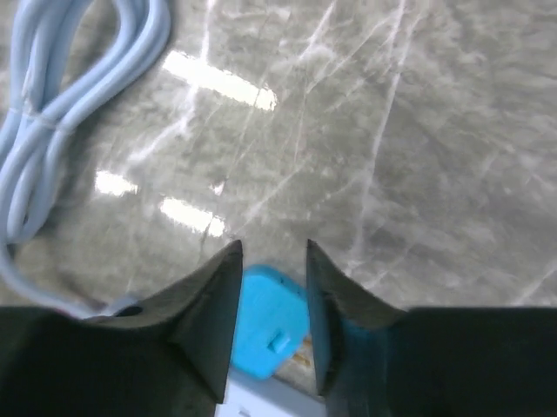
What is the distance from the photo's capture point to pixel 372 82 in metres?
0.188

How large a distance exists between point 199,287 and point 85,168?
0.525 feet

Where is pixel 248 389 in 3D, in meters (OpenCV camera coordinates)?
(-0.022, 0.111, 0.206)

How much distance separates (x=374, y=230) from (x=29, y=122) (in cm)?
20.1

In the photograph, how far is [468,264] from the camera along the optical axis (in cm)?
21.0

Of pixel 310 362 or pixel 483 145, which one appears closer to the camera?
pixel 483 145

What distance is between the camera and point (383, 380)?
0.151 feet

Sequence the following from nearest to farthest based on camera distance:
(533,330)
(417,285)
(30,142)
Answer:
(533,330)
(30,142)
(417,285)

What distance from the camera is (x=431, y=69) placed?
18.5 centimetres

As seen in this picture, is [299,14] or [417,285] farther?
[417,285]

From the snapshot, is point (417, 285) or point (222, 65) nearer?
point (222, 65)

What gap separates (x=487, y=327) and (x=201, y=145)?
189 mm

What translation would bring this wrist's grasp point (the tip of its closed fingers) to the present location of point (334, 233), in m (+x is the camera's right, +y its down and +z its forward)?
(0.036, -0.002, 0.061)

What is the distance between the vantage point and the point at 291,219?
21.0 centimetres

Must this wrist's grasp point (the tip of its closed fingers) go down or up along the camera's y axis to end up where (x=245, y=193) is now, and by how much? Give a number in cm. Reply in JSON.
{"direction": "up", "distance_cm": 2.7}

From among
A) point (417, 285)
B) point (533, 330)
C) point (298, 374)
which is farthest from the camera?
point (298, 374)

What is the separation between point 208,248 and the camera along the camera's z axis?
0.714 ft

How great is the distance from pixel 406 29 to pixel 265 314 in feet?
0.591

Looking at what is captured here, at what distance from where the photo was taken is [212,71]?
19.2 cm

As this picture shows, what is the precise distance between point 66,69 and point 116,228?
3.85 inches

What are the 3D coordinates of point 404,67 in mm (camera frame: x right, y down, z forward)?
(65, -76, 185)

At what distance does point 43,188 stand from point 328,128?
16.5 centimetres

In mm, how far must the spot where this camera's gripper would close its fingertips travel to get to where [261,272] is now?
60

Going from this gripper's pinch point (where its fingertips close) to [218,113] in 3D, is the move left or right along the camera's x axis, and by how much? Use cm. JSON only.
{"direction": "left", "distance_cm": 3.3}

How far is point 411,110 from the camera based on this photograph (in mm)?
191

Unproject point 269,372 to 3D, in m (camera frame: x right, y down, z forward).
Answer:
(-0.010, 0.106, 0.218)

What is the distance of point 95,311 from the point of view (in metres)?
0.234
